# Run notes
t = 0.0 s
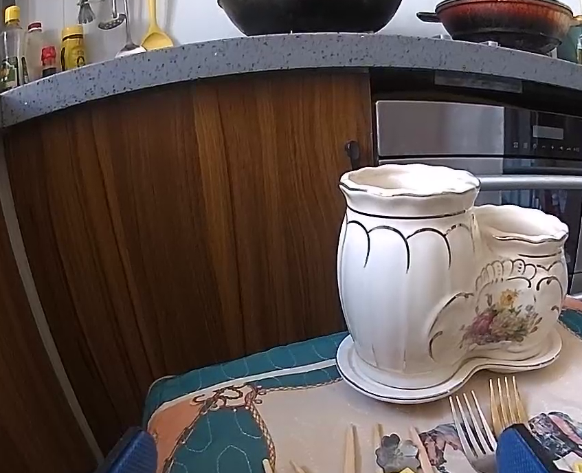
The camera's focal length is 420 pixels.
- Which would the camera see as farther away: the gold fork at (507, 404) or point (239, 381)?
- Point (239, 381).
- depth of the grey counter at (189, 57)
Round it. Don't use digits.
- Forty-three centimetres.
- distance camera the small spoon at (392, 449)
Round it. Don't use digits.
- Twenty-two centimetres.
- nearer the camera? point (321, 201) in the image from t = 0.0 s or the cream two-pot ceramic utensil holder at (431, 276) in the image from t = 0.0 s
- The cream two-pot ceramic utensil holder at (431, 276) in the image from t = 0.0 s.
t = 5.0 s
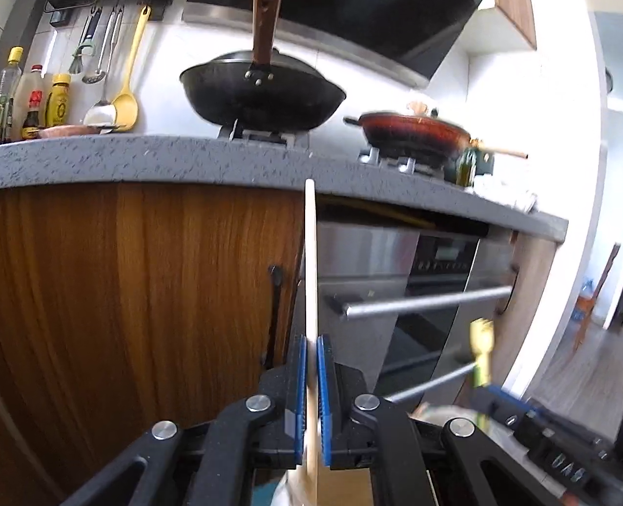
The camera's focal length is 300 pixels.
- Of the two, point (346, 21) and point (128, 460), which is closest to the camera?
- Point (128, 460).
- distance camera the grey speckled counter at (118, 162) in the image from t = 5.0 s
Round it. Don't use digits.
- Twenty-three centimetres.
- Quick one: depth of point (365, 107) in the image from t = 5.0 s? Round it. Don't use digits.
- Ninety-seven centimetres.
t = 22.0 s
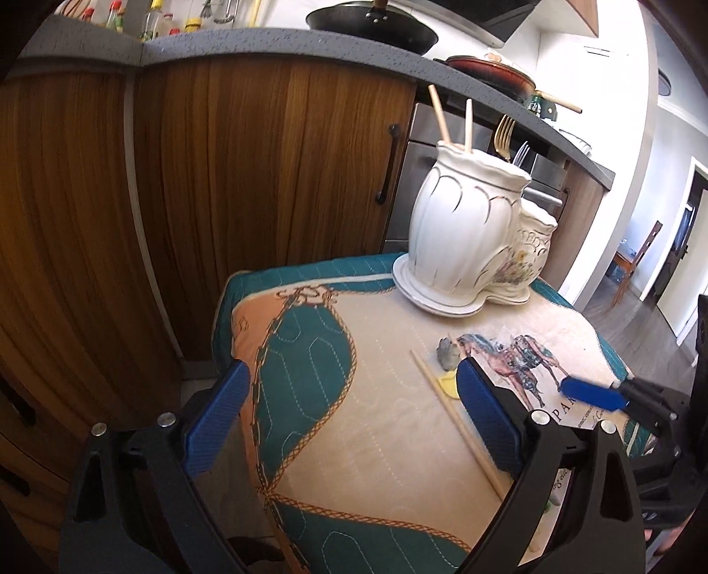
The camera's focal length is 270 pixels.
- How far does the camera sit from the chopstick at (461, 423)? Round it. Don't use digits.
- Sixteen centimetres.
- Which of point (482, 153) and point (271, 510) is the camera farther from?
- Point (482, 153).
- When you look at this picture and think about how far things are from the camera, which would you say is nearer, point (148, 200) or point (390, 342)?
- Point (390, 342).
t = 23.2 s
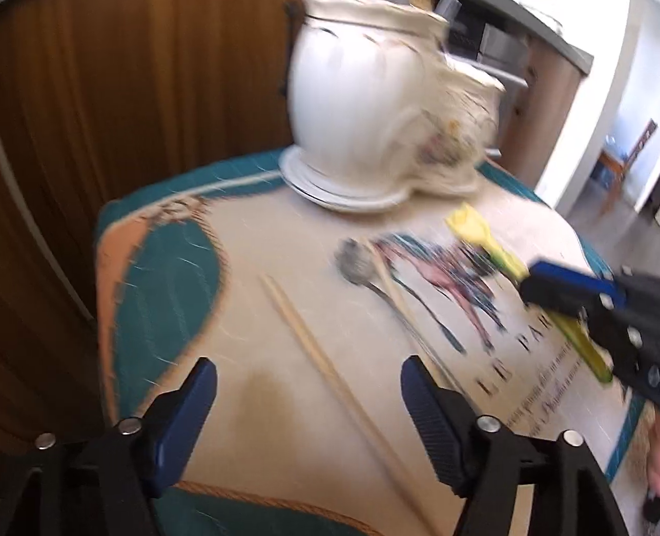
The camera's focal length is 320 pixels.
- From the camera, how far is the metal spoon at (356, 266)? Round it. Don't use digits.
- Nineteen centimetres.
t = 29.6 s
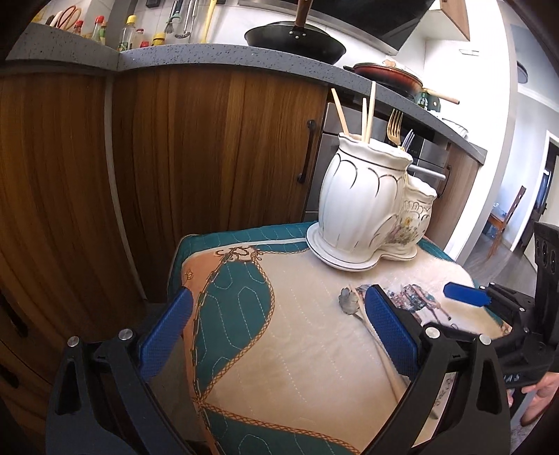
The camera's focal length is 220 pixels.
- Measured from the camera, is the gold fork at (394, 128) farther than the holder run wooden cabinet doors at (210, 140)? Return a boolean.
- False
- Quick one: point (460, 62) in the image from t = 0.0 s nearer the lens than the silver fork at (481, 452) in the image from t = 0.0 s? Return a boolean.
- False
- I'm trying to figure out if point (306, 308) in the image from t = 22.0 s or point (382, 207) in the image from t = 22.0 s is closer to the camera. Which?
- Point (306, 308) in the image from t = 22.0 s.
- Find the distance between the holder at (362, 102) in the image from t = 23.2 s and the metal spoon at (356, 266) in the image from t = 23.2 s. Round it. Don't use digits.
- Ten centimetres.
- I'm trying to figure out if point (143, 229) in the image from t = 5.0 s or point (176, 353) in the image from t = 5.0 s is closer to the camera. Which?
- Point (143, 229) in the image from t = 5.0 s.
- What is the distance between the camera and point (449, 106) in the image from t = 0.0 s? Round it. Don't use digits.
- Fifty-three centimetres.
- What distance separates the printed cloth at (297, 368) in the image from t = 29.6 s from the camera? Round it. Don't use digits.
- Fourteen centimetres.
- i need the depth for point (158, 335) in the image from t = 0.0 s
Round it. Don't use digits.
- Fifty-four centimetres.
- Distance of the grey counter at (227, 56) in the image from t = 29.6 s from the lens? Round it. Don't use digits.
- Twenty-nine centimetres.
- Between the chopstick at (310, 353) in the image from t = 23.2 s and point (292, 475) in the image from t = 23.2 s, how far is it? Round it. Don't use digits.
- Six centimetres.
